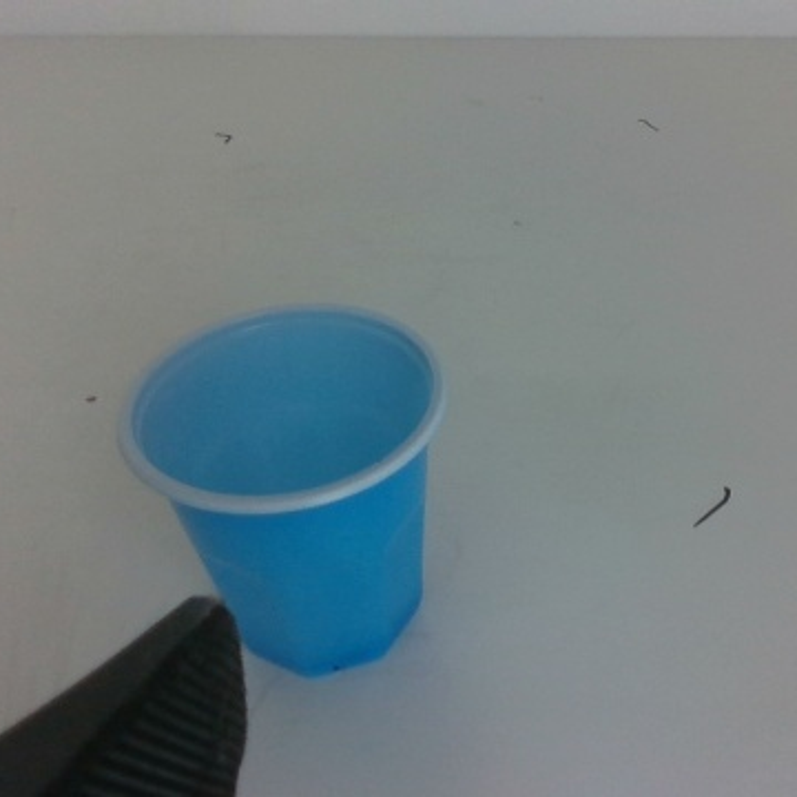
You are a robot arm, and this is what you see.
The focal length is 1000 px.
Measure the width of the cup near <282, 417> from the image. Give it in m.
0.064 meters
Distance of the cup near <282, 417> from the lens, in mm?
266 millimeters
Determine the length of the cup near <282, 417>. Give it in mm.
91 millimeters
